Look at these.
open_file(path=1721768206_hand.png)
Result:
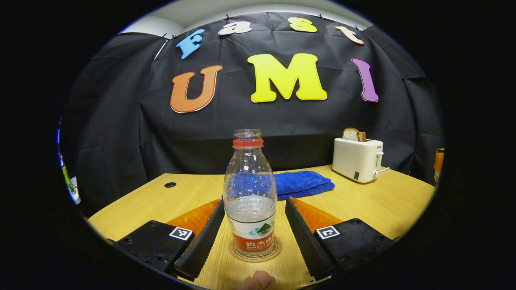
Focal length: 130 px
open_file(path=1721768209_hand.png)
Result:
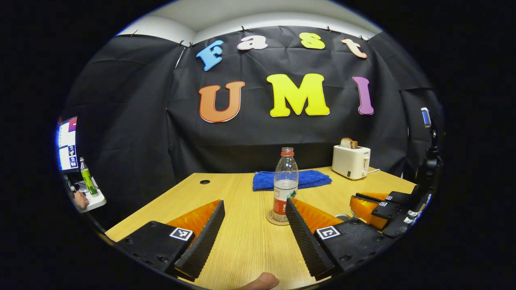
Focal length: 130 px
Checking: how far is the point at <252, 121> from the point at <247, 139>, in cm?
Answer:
11.6
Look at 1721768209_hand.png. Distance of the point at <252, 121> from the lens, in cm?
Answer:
69.4
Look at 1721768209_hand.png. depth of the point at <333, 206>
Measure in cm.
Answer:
30.6
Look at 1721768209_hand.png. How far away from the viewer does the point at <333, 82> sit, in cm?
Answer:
62.4
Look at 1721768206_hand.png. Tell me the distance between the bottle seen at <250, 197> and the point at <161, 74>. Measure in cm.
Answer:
92.1
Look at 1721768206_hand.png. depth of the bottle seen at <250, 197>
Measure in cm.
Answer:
10.7
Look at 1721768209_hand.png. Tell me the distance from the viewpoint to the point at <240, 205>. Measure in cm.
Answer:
38.2
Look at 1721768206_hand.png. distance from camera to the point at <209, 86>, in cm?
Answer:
52.8
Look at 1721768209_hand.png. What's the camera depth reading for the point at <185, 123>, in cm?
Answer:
73.4
